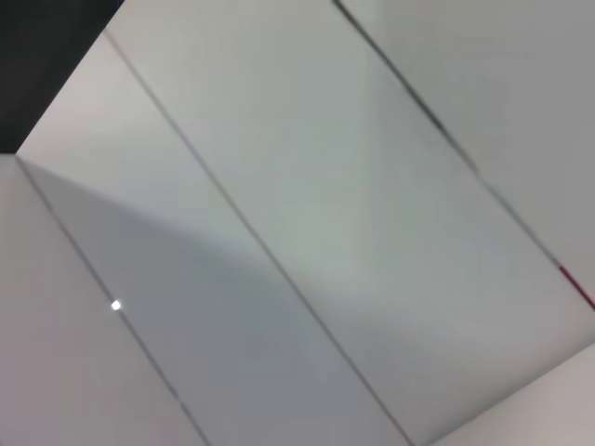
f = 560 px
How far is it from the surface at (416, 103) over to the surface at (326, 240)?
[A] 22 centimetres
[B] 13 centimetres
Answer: [A] 22 centimetres
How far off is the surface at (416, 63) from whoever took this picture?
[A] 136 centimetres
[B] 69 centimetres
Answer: [B] 69 centimetres
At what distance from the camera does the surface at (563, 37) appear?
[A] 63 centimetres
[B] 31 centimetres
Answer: [A] 63 centimetres
